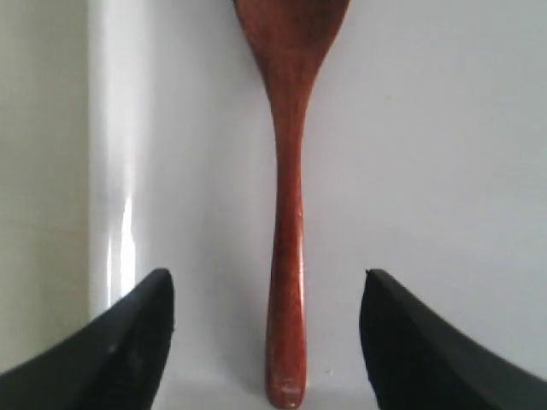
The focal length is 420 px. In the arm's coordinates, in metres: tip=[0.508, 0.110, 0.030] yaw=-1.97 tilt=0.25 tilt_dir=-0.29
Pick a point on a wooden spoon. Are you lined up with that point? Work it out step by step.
Wooden spoon: pixel (291, 33)
Spot straight below the gripper: (271, 267)
Error right in the image: about 0.005 m
Error up in the image: about 0.079 m
Image right, in the arm's axes = (cos(yaw), sin(yaw)) = (cos(-1.97), sin(-1.97)) = (-0.389, -0.921)
Image up, in the arm's axes = (-sin(yaw), cos(yaw)) = (0.921, -0.389)
Move = error right * image right + error up * image up = 0.005 * (-0.389, -0.921) + 0.079 * (0.921, -0.389) = (0.071, -0.035) m
New position = tip + move = (0.508, 0.110) + (0.071, -0.035) = (0.579, 0.075) m
Length of the move = sqrt(0.071^2 + (-0.035)^2) = 0.079 m
Lined up (within 0.02 m)? 0.079 >= 0.02, so no
